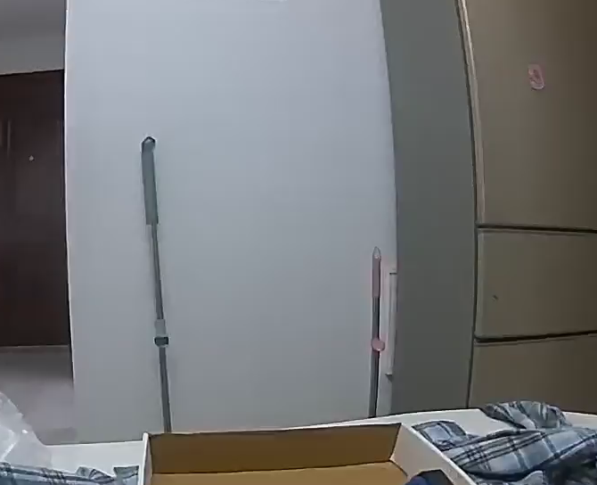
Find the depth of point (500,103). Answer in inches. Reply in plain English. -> From the viewpoint of this photo, point (500,103) is 46.0in away.
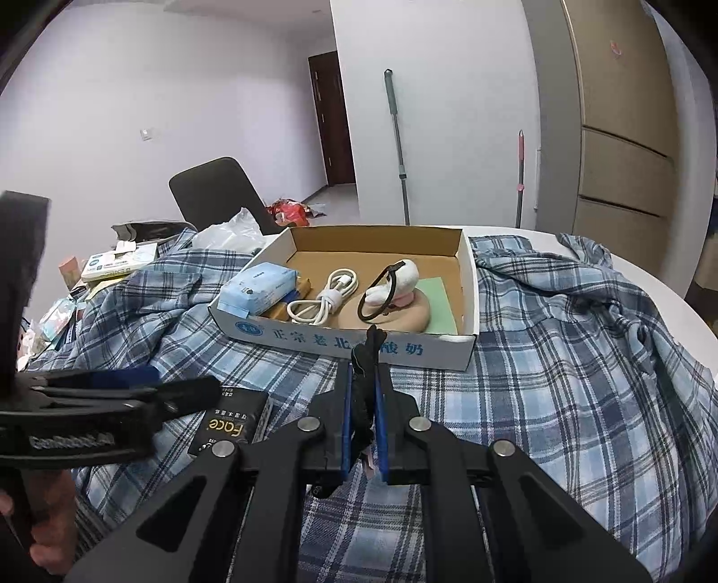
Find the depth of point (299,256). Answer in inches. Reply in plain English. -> From the viewpoint of this photo, point (299,256) is 15.0in away.
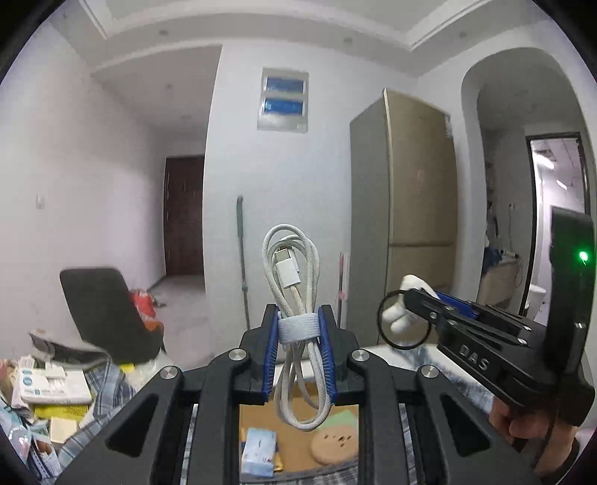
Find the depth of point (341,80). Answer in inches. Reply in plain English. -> From the viewpoint of this photo, point (341,80) is 52.4in away.
